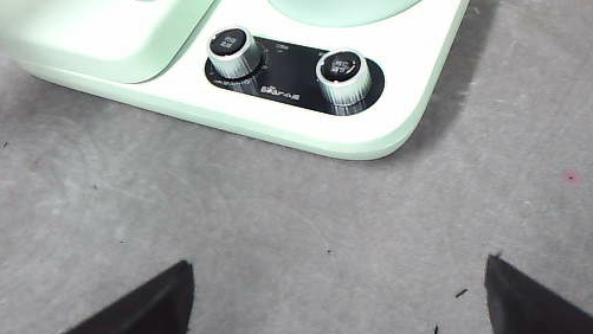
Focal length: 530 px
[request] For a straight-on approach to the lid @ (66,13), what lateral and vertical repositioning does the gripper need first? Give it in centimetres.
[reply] For a straight-on approach to the lid @ (66,13), shift the end effector 20.2 centimeters left and 2.1 centimeters up.
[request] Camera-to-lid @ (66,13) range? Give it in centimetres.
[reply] Relative to the camera, the lid @ (66,13) sits at a depth of 39.9 centimeters.
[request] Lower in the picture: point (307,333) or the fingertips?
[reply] Point (307,333) is lower in the picture.
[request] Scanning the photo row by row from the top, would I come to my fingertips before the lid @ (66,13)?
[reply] No.
